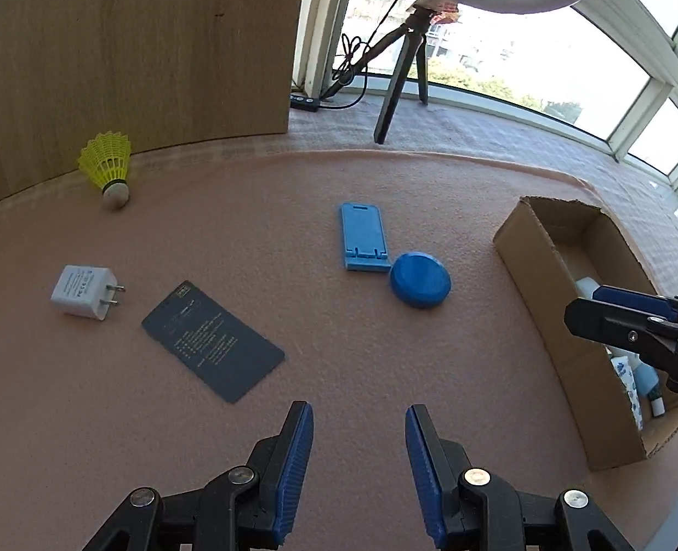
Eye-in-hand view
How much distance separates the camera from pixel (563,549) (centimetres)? ~4.2 centimetres
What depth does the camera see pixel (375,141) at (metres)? ~0.423 metres
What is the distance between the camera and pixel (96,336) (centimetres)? ~21.1 centimetres
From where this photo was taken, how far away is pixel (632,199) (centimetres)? ~59.8 centimetres
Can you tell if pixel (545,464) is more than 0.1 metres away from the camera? yes
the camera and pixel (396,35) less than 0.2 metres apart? no
